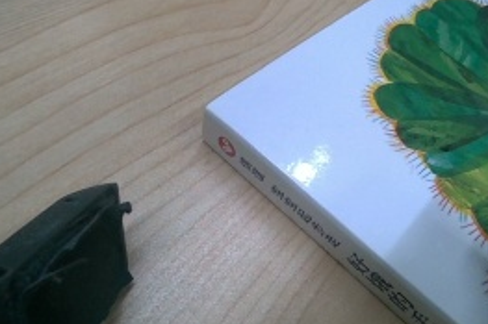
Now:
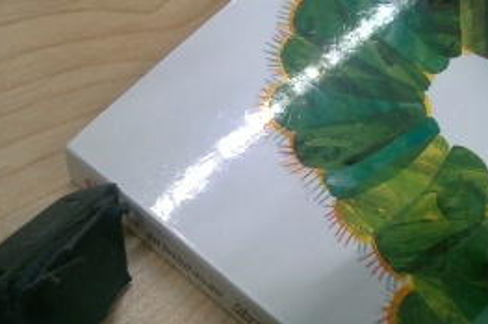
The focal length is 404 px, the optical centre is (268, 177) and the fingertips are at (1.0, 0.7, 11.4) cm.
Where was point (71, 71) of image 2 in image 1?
[148, 46]
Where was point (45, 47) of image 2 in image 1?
[123, 27]
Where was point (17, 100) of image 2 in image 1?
[107, 76]
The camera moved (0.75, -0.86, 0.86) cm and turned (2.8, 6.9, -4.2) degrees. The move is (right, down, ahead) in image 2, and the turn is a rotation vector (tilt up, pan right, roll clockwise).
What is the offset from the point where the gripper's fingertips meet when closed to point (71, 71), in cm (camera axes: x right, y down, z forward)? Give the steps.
Match in image 1: (148, 46)
Lens distortion: small
Corrected for the turn = (148, 46) rotated by (-2.8, -6.9, 4.2) degrees = (105, 52)
Shift in x = 105 − 71 = 34 px
Pixels from centre = 105 − 268 = -163 px
Depth = (focal length × move right − pixels from centre × move ahead) / shift = (404 × 0.75 − (-163) × 0.86) / 34 = (303 − (-140.18)) / 34 = 443.18 / 34 = 13.0 cm
Right of the camera = (x − centre x) × depth / focal length = (71 − 268) × 13.0 / 404 = -6.3 cm
Down from the camera = (y − centre y) × depth / focal length = (71 − 177) × 13.0 / 404 = -3.4 cm
Offset = (right, down, depth) − fingertips = (-6.3, -3.4, 13.0) − (1.0, 0.7, 11.4) = (-7.3, -4.1, 1.6) cm
Between the fingers? no
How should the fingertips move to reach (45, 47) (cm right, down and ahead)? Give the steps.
Match in image 1: (123, 27)
Lens distortion: small
Corrected for the turn = (123, 27) rotated by (-2.8, -6.9, 4.2) degrees = (80, 30)
Shift in x = 80 − 45 = 35 px
Pixels from centre = 80 − 268 = -188 px
Depth = (focal length × move right − pixels from centre × move ahead) / shift = (404 × 0.75 − (-188) × 0.86) / 35 = (303 − (-161.68)) / 35 = 464.68 / 35 = 13.3 cm
Right of the camera = (x − centre x) × depth / focal length = (45 − 268) × 13.3 / 404 = -7.3 cm
Down from the camera = (y − centre y) × depth / focal length = (47 − 177) × 13.3 / 404 = -4.3 cm
Offset = (right, down, depth) − fingertips = (-7.3, -4.3, 13.3) − (1.0, 0.7, 11.4) = (-8.3, -5.0, 1.9) cm
Between the fingers? no
